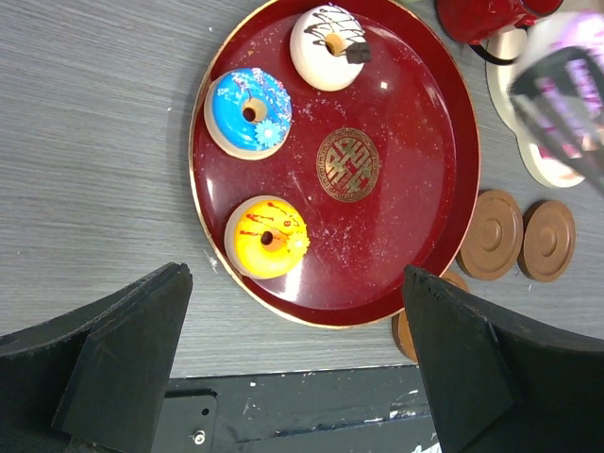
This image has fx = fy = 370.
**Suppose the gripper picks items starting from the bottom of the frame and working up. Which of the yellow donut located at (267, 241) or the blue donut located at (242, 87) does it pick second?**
The blue donut.

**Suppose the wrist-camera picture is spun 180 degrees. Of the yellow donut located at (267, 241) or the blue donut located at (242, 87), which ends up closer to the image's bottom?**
The blue donut.

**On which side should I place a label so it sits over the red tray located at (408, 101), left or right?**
Right.

